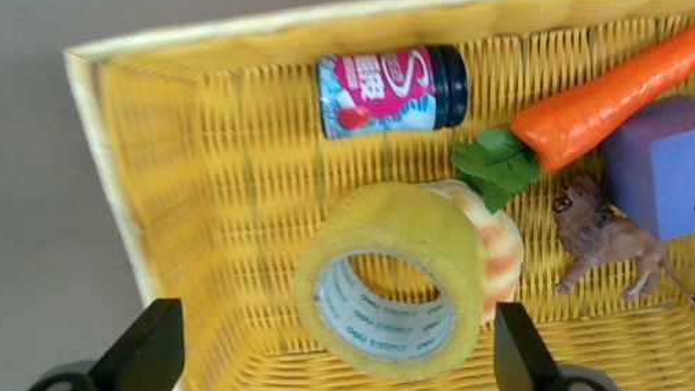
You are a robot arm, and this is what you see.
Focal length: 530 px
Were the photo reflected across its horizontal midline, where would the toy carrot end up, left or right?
right
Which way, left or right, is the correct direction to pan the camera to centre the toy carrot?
right
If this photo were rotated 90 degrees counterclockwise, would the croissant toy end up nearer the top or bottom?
top
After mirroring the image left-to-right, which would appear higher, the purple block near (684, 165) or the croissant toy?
the purple block
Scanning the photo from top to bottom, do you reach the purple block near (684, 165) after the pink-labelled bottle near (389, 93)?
yes
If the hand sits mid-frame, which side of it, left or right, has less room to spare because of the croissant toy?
right
